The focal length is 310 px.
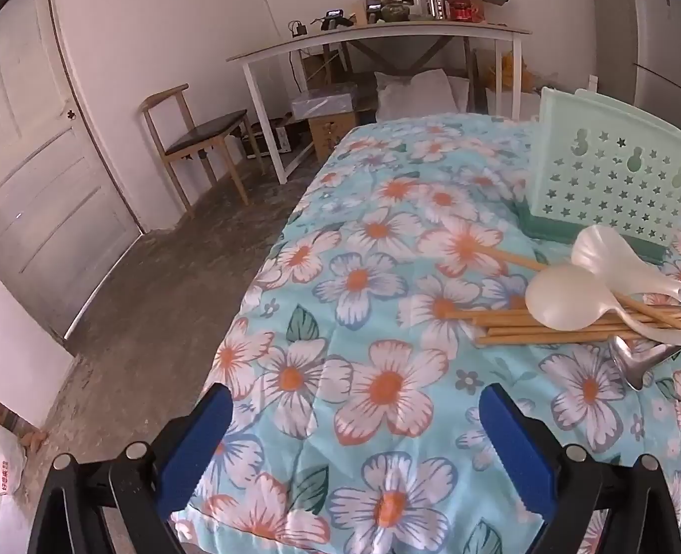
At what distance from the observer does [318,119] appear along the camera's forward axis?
4.409ft

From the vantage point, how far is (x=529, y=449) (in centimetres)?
6.0

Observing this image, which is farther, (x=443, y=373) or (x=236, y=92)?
(x=236, y=92)

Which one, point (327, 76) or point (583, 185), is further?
point (327, 76)

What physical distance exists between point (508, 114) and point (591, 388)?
1943 mm

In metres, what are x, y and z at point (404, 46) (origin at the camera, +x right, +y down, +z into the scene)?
(0.411, -1.584, 1.613)

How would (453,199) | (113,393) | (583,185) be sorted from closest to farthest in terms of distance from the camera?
(583,185), (453,199), (113,393)

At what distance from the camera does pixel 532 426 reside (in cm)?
6.6

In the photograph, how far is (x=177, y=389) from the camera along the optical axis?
0.772m

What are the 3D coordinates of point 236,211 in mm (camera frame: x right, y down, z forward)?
(-507, -324, 1420)

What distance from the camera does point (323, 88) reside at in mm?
1430

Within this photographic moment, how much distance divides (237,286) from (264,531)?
96.9 centimetres

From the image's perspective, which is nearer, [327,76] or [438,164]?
[438,164]

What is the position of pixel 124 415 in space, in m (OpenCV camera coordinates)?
(-0.704, 0.420, 0.726)

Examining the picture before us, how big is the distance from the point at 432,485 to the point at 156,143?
1.594 metres

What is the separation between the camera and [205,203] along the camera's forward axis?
1.582m

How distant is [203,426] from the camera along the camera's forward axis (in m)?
0.077

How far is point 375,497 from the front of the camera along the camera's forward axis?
0.128 m

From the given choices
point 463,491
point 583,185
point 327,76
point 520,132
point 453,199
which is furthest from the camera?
point 327,76

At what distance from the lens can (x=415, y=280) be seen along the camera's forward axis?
0.719 feet

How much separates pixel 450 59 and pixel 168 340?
2198 mm

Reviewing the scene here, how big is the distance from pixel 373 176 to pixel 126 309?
123.0cm

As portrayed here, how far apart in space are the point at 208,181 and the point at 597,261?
6.240ft
